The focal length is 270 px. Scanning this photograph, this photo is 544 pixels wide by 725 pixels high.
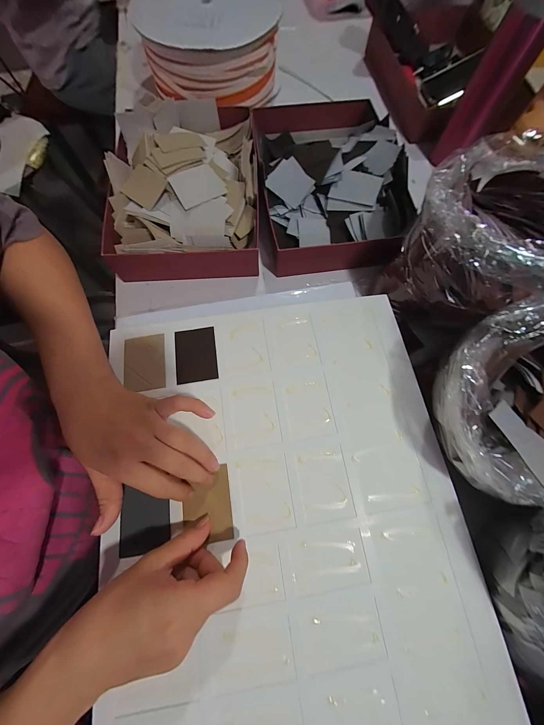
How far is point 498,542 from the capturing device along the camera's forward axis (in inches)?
10.38

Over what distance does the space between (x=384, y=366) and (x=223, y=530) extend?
0.247 m

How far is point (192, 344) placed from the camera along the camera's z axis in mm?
322

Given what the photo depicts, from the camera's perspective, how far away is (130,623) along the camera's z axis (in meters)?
0.177

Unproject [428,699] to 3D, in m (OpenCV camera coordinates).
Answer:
(0.130, 0.281, 0.223)

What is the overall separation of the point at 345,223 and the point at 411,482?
339mm

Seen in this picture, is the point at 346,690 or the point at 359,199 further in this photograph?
the point at 359,199

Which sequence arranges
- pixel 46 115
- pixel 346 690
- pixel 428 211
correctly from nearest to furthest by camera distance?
pixel 346 690 → pixel 428 211 → pixel 46 115

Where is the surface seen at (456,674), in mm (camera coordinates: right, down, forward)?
(157, 266, 228)

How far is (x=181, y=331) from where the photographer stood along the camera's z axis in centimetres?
32.9

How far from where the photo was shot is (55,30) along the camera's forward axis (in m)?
0.788

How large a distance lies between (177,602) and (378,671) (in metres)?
0.189

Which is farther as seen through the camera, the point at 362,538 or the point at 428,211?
the point at 428,211

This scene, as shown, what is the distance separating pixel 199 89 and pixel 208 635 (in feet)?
2.510

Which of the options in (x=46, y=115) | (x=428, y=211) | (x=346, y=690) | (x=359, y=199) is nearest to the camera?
(x=346, y=690)

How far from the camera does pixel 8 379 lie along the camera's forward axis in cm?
21.4

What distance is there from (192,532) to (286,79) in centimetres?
81.2

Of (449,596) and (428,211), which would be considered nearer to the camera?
(449,596)

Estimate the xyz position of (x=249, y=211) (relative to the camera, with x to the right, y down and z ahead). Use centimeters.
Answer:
(-3.4, -22.5, 39.8)

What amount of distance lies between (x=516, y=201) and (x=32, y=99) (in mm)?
1572

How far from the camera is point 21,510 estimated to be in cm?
20.6

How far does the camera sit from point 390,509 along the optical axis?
0.266 meters

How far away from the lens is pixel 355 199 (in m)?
0.380
